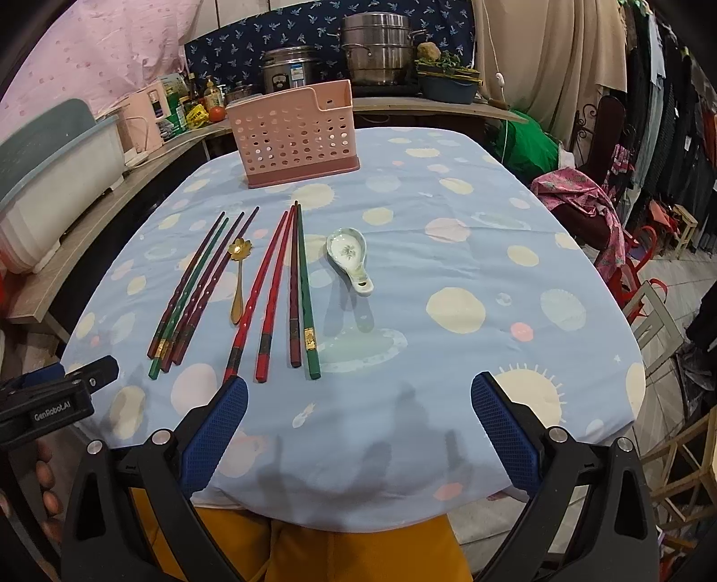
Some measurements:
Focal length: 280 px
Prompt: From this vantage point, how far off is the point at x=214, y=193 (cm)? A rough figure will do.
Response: 41

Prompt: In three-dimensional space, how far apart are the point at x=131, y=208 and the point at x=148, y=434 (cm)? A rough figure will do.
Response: 73

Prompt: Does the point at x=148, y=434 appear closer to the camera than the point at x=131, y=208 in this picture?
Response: Yes

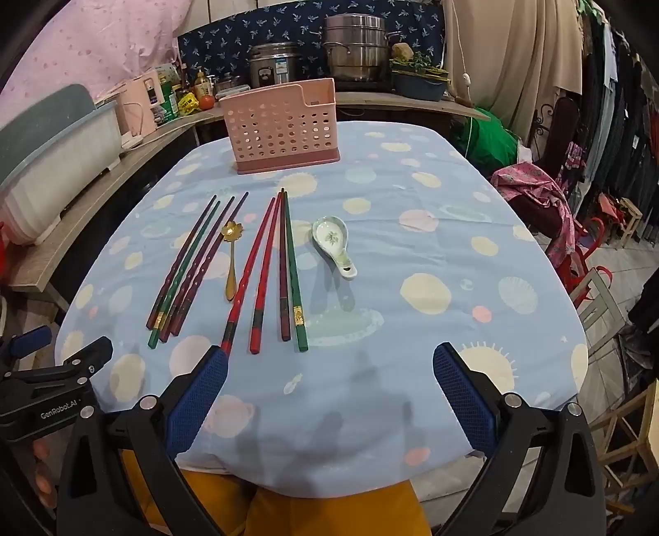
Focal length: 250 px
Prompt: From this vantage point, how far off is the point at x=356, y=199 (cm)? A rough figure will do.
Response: 32

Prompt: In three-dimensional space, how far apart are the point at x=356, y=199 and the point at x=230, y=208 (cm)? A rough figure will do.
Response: 18

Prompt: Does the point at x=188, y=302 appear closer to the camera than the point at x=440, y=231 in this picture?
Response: Yes

